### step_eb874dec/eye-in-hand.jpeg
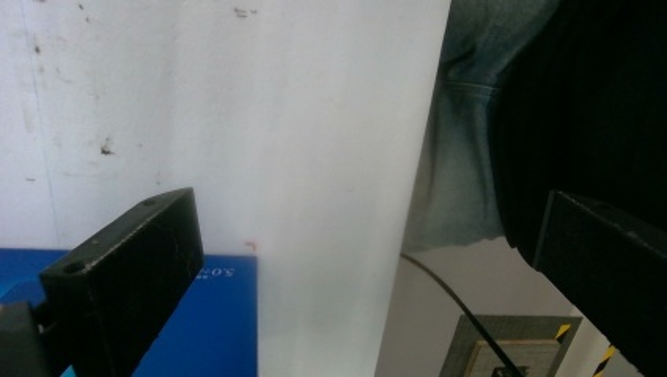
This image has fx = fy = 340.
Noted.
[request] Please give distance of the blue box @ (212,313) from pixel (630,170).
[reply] Roughly 36.5cm
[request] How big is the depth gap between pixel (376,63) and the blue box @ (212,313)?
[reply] Roughly 4.8cm
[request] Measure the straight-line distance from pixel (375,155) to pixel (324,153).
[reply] Roughly 4.5cm
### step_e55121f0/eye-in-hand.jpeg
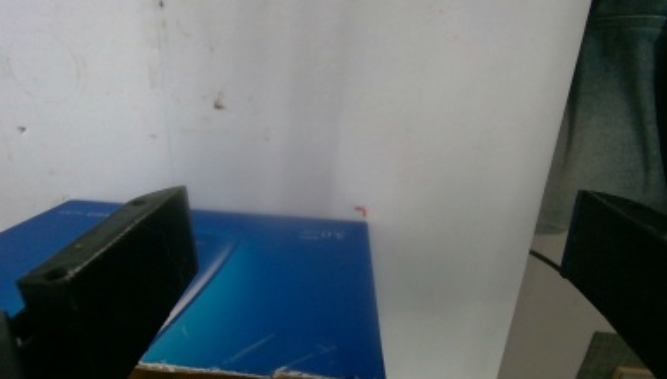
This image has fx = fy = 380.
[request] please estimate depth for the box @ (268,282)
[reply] Roughly 21.6cm
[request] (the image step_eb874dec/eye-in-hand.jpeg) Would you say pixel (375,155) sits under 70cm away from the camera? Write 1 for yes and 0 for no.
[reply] 1
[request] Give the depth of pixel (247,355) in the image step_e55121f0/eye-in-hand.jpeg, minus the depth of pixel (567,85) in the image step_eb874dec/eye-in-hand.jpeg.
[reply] -18.2cm
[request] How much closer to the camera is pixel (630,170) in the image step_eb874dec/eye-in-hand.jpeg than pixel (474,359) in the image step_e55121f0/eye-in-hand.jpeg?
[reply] 5.3cm
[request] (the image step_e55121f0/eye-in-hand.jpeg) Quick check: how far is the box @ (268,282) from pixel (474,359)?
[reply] Roughly 24.3cm
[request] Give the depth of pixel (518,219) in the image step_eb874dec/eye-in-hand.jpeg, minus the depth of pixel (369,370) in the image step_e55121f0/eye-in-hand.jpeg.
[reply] 25.7cm
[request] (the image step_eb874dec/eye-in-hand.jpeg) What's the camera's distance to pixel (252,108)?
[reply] Roughly 26.8cm
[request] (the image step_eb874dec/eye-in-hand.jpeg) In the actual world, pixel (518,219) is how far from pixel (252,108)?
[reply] Roughly 34.1cm
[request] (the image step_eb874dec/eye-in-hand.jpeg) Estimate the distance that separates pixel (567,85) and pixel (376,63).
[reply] Roughly 21.6cm
